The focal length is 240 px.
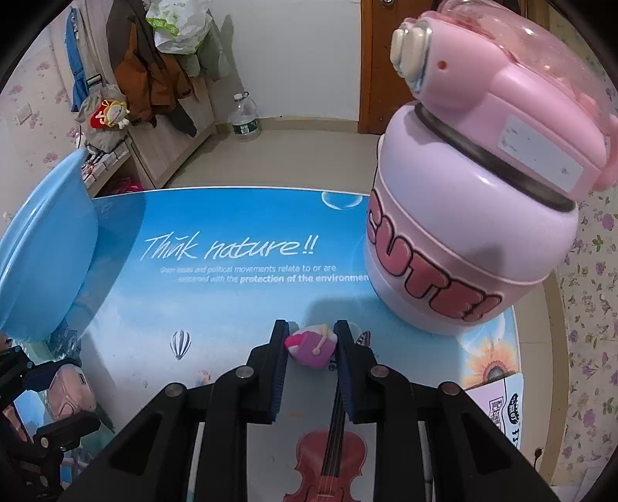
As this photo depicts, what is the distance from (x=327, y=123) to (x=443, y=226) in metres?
1.49

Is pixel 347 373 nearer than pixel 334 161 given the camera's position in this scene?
Yes

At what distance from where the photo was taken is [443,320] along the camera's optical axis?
9.5cm

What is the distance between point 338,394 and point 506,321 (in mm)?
127

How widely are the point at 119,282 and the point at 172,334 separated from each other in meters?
0.09

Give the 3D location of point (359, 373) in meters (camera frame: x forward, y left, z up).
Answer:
(0.079, -0.018, -0.040)

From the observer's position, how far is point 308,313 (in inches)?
5.37

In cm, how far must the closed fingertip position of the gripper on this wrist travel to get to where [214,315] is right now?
6.2

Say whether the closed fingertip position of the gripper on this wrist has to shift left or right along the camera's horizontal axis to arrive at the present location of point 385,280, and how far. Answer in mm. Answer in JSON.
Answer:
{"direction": "right", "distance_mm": 36}

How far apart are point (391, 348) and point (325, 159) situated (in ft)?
3.85

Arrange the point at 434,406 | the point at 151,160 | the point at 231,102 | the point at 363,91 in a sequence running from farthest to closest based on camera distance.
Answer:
the point at 231,102 → the point at 363,91 → the point at 151,160 → the point at 434,406

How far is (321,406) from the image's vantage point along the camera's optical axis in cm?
10.6

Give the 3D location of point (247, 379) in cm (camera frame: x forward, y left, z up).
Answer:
(7.2, 2.1, -3.9)

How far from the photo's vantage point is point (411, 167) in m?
0.07

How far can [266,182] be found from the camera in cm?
106.3

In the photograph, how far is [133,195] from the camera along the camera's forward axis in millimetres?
226

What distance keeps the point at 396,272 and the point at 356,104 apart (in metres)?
1.43

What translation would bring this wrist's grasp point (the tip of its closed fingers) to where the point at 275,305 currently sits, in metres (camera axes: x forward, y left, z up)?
(0.011, 0.022, 0.012)

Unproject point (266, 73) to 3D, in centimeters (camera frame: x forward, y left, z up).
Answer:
(103.7, 25.8, 112.8)

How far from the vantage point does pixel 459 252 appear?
65mm

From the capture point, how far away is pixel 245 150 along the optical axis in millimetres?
1251

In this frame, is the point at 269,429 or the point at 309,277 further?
the point at 309,277

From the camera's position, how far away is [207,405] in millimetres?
63

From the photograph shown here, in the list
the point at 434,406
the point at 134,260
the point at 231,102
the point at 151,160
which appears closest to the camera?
the point at 434,406

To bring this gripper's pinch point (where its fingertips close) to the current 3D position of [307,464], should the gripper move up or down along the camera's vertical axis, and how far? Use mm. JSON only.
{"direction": "down", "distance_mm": 65}

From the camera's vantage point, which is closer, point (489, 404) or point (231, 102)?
point (489, 404)

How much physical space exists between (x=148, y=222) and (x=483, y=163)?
255 millimetres
